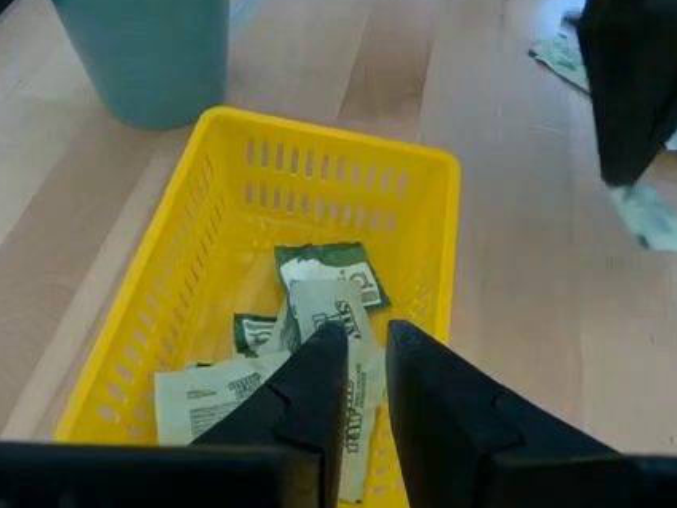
Tell me how far into the scene the tray at (195, 250) sits, measured from the camera. (Unit: millimeters) No need to be exact. 219 mm.
Depth to the spot at (43, 185), please. (Unit: millimeters) No need to be exact. 254 mm.
Which one is more in the foreground, the spot at (464, 347) or the spot at (362, 125)? The spot at (464, 347).
